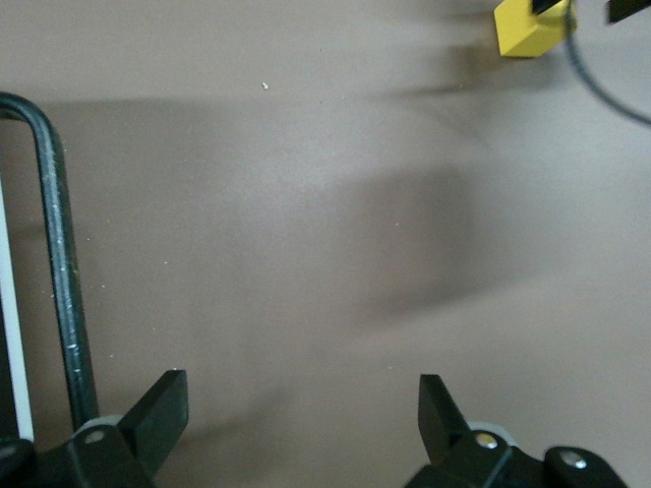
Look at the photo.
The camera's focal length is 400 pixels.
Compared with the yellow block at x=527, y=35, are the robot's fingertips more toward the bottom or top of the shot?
bottom
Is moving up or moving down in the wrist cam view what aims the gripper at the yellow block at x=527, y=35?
up
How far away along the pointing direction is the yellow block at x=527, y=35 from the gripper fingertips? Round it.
22 cm
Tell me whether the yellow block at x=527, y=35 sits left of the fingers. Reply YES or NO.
NO
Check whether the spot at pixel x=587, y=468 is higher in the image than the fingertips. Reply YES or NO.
NO
